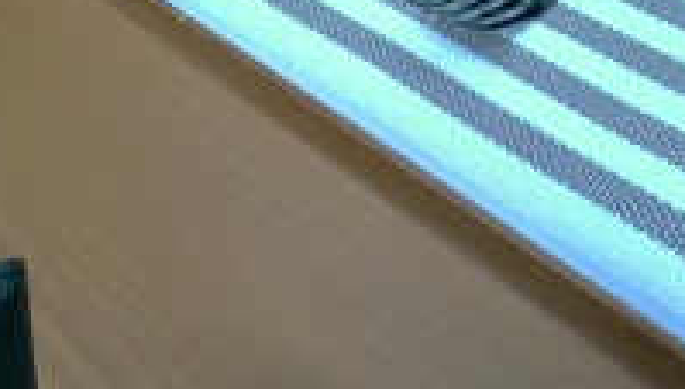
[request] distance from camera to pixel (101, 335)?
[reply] approximately 0.176 m
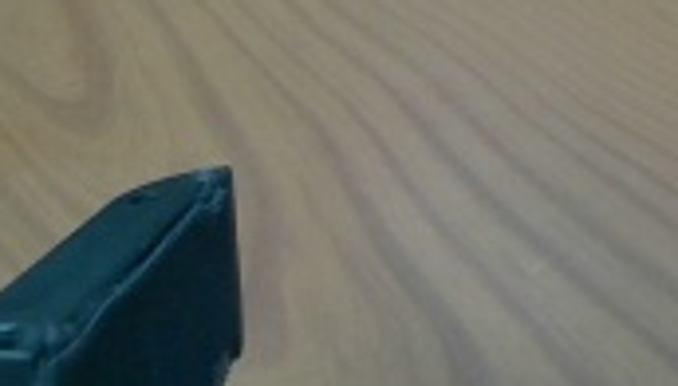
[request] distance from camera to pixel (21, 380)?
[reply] approximately 0.066 m
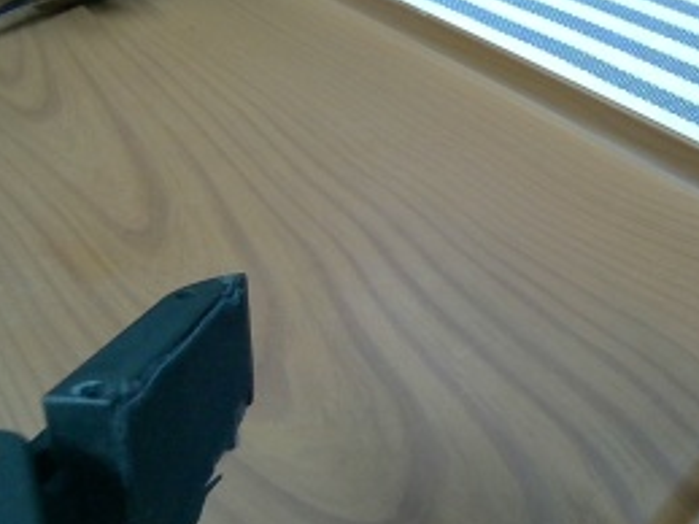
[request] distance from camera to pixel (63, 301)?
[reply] approximately 0.190 m
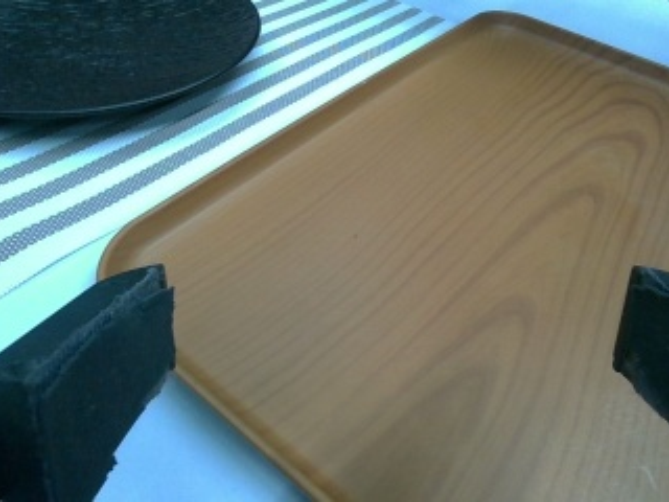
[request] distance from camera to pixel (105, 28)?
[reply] approximately 0.310 m
